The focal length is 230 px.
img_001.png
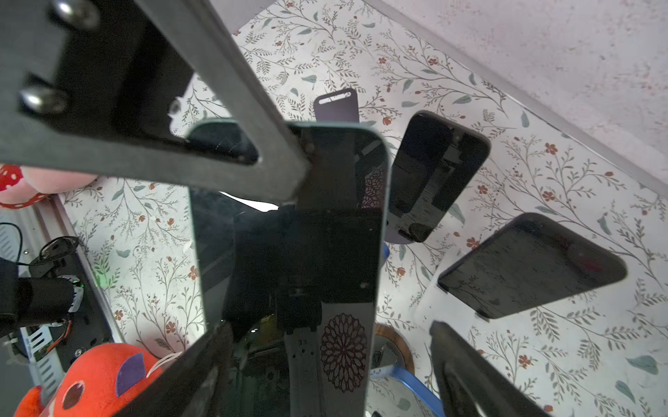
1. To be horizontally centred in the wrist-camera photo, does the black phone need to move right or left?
Left.
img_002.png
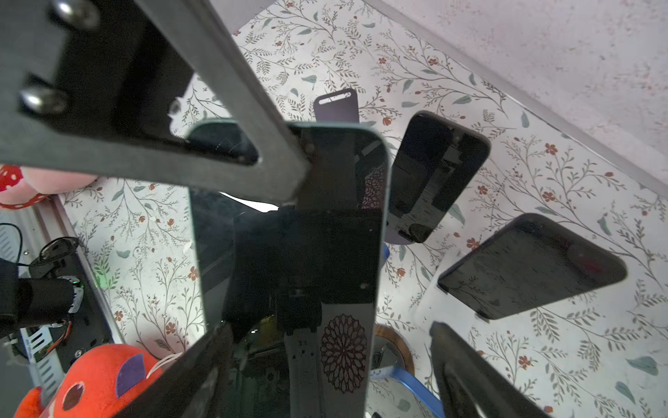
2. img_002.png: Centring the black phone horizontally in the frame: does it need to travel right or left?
Left.
